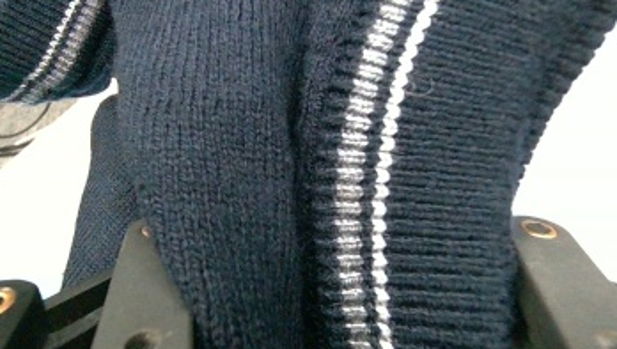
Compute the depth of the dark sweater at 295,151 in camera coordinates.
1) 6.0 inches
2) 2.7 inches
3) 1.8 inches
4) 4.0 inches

2

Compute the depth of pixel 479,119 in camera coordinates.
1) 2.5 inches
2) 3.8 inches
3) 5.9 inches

1

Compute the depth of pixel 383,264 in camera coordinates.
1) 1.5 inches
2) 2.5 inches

2

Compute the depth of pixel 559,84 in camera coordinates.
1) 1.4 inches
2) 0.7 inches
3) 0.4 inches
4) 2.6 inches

4

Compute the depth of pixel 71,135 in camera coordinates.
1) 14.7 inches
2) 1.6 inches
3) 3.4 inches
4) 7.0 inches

1

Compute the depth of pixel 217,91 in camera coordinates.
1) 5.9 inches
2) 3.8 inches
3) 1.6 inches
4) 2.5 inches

4

